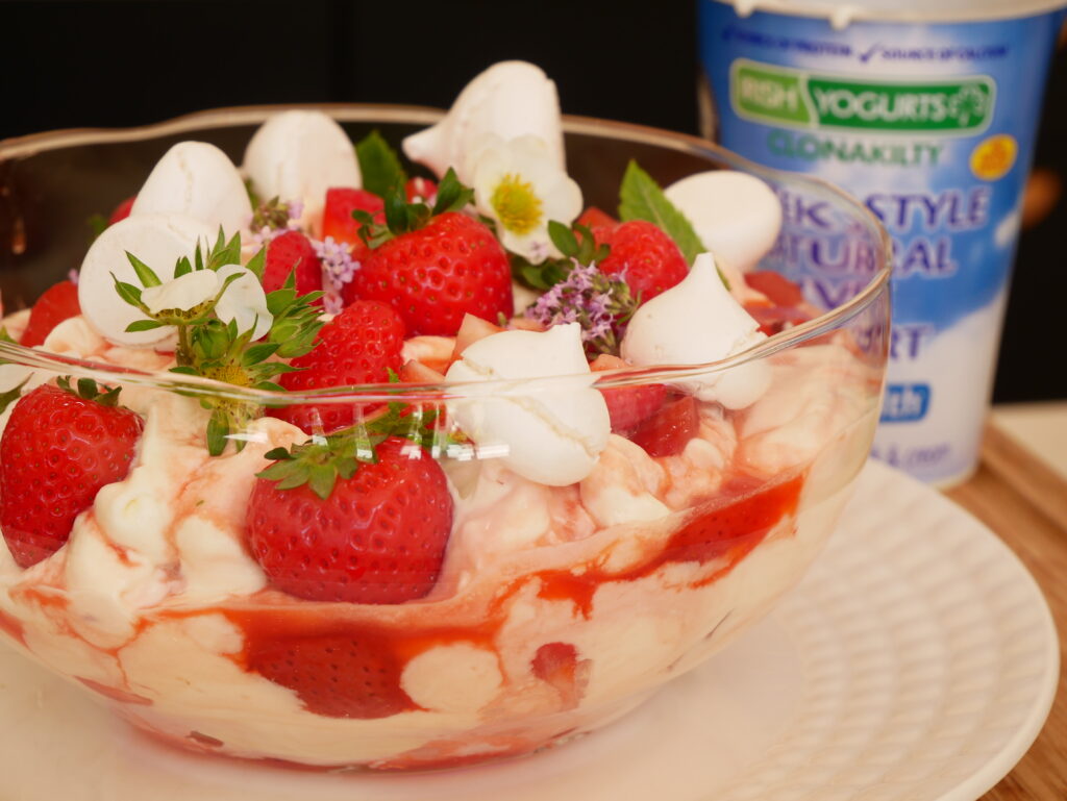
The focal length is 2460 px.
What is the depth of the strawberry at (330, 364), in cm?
48.5
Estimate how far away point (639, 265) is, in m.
0.539
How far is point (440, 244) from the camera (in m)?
0.504
